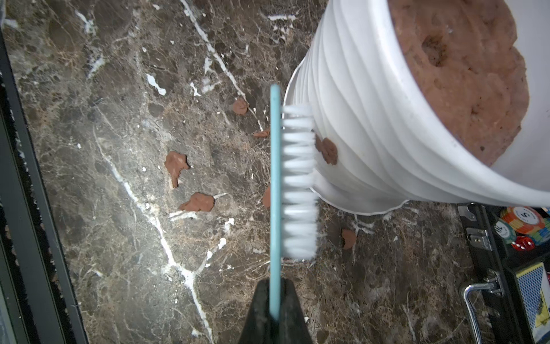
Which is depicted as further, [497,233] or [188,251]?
[497,233]

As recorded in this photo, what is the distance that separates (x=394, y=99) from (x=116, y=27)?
1.050 ft

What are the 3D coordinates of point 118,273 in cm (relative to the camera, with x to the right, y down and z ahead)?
(-17.2, 10.0, 21.4)

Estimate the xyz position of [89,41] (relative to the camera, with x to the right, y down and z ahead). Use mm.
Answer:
(-218, -150, 229)

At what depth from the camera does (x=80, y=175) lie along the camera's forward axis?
21.7 cm

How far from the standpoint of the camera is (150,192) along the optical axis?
225 mm

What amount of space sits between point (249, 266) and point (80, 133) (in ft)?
0.797

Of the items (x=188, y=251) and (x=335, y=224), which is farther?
(x=335, y=224)

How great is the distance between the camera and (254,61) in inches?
10.09

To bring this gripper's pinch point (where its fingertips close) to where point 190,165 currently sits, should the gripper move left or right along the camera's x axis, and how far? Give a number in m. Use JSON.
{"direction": "left", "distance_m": 0.100}

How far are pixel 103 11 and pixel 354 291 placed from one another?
453 millimetres

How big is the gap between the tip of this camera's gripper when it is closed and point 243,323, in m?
0.177

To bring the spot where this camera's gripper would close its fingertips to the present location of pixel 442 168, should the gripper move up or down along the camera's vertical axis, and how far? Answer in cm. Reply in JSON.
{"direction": "up", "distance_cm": 5.4}

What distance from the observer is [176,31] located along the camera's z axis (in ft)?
0.804

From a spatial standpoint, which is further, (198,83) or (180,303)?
(198,83)

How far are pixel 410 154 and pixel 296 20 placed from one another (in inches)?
10.54

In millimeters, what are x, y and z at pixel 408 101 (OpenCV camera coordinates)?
(54, -28, 76)

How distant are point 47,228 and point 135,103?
0.157 m

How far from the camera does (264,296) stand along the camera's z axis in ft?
0.255

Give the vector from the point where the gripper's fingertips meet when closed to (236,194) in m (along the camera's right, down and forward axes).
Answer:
(-0.045, -0.030, 0.144)

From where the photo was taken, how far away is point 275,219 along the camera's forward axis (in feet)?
0.256

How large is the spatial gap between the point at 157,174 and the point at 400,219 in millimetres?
323

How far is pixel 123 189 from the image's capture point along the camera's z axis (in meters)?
0.222

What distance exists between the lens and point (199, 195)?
229 millimetres

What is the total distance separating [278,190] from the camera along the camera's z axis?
0.261 feet
